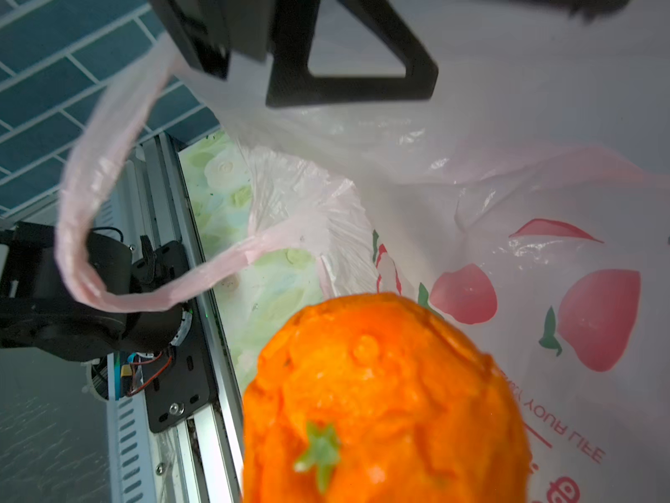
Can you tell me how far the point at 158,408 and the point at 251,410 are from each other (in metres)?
0.30

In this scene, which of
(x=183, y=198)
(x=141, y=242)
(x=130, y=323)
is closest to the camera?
(x=130, y=323)

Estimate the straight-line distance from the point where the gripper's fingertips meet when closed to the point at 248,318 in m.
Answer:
0.26

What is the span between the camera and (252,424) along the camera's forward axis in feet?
0.25

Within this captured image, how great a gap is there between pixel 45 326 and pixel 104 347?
0.05 metres

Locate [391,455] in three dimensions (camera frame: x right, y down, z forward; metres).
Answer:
(0.012, 0.041, 0.059)

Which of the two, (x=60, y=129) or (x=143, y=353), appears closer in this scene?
(x=143, y=353)

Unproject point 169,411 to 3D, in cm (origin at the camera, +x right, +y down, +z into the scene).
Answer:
(-16.6, 15.3, 30.4)

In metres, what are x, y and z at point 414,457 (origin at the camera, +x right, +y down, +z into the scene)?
(0.017, 0.042, 0.058)

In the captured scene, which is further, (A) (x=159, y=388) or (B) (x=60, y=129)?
(B) (x=60, y=129)

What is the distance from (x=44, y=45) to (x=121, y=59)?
0.07 m

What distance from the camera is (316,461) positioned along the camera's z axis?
0.07m

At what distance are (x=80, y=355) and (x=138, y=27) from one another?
14.86 inches

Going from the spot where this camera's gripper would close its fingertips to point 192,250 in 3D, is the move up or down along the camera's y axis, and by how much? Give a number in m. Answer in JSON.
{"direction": "up", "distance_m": 0.054}

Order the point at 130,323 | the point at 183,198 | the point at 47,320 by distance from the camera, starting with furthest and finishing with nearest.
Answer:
1. the point at 183,198
2. the point at 130,323
3. the point at 47,320

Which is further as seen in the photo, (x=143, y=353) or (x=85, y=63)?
(x=85, y=63)

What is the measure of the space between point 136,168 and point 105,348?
0.32 meters

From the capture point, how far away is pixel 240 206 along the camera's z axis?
399mm

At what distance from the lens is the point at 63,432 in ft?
1.12

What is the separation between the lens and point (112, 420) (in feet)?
1.08

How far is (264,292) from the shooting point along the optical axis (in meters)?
0.34

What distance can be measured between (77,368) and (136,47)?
385 mm

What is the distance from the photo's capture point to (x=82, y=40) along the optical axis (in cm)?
39.8

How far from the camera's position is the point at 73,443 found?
0.33m

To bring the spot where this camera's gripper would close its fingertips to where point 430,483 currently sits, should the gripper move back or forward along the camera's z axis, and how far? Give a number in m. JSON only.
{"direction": "back", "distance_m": 0.037}

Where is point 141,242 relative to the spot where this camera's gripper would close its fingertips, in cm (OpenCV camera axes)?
(-24.7, -6.3, 29.2)

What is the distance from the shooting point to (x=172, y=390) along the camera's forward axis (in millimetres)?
312
